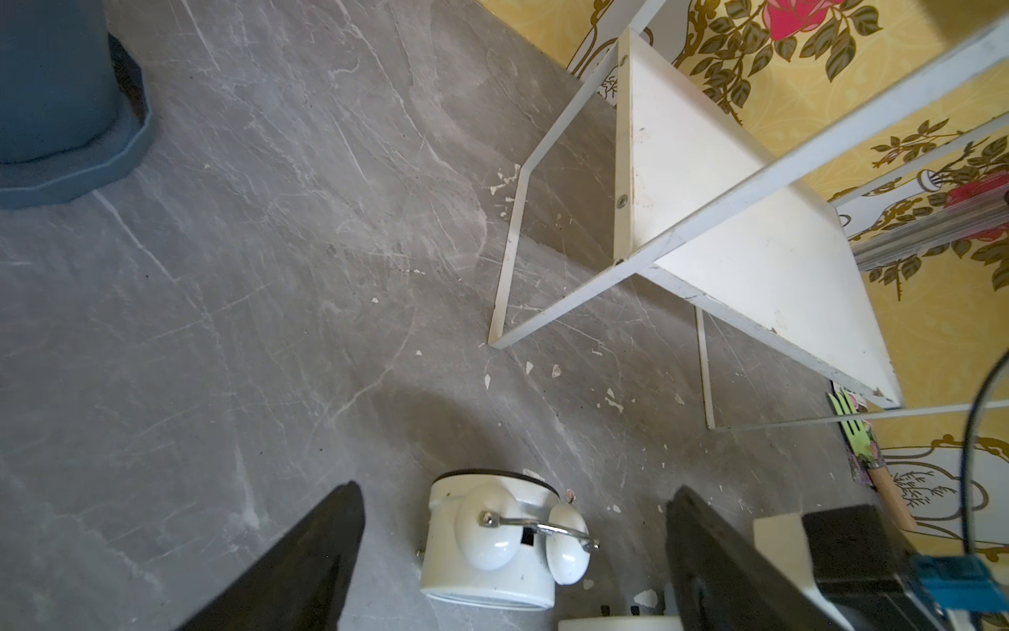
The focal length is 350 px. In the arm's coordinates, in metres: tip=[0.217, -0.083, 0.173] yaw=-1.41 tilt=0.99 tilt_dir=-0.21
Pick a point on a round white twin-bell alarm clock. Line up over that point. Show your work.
Round white twin-bell alarm clock: at (491, 541)
Going straight down, the gripper lands at: (384, 487)
Gap right in the picture ≈ 0.032 m
Gap up in the picture ≈ -0.019 m
Picture right, in the arm's axes = (cos(yaw), sin(yaw)) = (cos(-1.41), sin(-1.41)) = (0.160, -0.987)
Picture up, in the arm's axes = (-sin(yaw), cos(yaw)) = (0.987, 0.160)
Move = gap right × picture right + gap up × picture up = 0.032 × (0.160, -0.987) + (-0.019) × (0.987, 0.160) = (-0.014, -0.035) m
New position = tip + move = (0.217, -0.083) + (-0.014, -0.035) = (0.203, -0.118) m
Distance to move = √((-0.014)² + (-0.035)²) = 0.038 m
Already lined up (within 0.02 m)? 0.038 ≥ 0.02, so no
